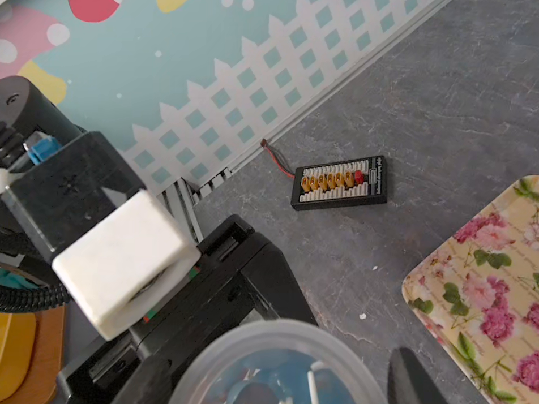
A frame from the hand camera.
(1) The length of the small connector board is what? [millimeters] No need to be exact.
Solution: 142
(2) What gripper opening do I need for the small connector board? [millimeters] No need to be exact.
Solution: 68
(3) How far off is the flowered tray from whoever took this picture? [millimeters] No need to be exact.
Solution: 375
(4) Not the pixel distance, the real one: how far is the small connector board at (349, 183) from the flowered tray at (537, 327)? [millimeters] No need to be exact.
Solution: 269
